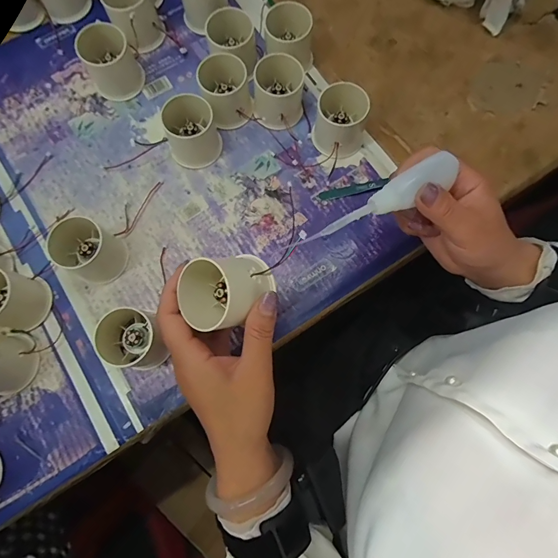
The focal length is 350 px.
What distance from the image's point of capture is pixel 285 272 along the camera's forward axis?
35.7 centimetres

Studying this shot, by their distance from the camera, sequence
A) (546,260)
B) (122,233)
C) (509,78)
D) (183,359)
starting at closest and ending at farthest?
(183,359), (546,260), (122,233), (509,78)

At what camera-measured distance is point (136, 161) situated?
0.389 meters

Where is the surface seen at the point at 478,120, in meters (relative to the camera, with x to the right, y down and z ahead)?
(0.224, -0.178, 0.394)

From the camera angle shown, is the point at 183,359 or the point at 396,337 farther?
the point at 396,337

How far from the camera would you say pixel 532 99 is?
398 mm

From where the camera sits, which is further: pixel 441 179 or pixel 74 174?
pixel 74 174

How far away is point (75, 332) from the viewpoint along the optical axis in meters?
0.347

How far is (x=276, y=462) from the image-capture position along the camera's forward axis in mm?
262

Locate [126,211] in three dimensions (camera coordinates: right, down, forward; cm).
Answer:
(-16.4, -7.2, 37.6)

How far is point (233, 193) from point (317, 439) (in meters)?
0.283

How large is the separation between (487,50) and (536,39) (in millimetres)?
59

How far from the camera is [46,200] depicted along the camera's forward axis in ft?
1.240

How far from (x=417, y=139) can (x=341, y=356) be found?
0.869 feet

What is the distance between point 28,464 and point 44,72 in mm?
422

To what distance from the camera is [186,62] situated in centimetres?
41.2

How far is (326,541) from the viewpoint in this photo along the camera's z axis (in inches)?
11.11

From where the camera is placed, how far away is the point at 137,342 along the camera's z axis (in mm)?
317

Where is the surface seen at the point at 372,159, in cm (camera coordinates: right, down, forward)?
(10.3, -13.1, 38.5)

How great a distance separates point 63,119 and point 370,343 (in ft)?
1.440

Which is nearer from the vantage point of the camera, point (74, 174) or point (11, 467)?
point (11, 467)

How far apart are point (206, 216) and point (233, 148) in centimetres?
8.5

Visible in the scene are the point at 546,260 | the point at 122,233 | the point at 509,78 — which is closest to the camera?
the point at 546,260
